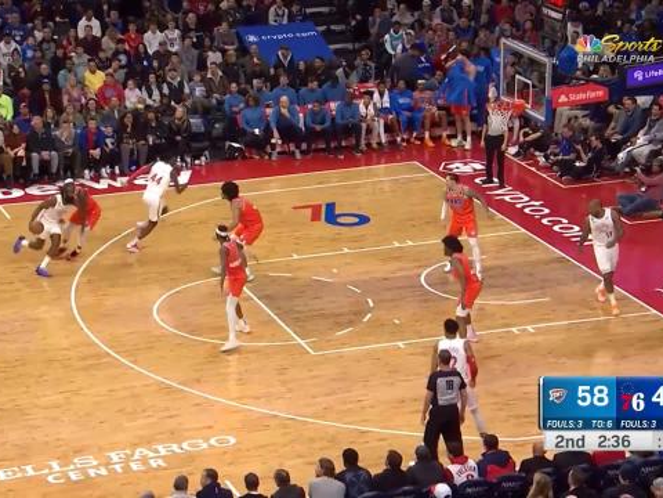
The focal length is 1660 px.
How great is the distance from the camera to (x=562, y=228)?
27774 mm

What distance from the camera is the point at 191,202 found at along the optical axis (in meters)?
29.4

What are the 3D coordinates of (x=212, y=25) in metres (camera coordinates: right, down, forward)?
(-2.58, -4.81, 35.64)

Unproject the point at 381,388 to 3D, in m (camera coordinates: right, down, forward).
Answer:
(0.65, 1.79, 21.32)

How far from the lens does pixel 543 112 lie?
32.1 m

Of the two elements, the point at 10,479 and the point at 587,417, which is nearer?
the point at 587,417

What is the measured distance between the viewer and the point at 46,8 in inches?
1363

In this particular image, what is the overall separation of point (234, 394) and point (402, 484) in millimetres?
5196

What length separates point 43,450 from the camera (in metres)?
19.5

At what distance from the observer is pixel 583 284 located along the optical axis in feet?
82.3

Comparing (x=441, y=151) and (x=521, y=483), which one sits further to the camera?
(x=441, y=151)

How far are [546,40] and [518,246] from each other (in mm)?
9850

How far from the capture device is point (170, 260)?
86.0 feet

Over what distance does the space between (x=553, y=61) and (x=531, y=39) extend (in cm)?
355

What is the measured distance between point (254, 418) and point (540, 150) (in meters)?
13.3

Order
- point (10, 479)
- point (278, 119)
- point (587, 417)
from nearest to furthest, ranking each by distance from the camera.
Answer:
point (587, 417) → point (10, 479) → point (278, 119)

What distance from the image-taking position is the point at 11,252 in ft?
87.4

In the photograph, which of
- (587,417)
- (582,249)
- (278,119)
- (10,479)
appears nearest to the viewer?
(587,417)

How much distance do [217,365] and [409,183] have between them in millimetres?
9440

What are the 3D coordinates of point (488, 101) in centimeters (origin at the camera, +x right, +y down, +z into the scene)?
(312, -293, 3309)

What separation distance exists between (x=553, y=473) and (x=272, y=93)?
17692 mm

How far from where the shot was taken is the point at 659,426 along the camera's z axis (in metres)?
15.0

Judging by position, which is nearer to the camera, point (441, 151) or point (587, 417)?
point (587, 417)
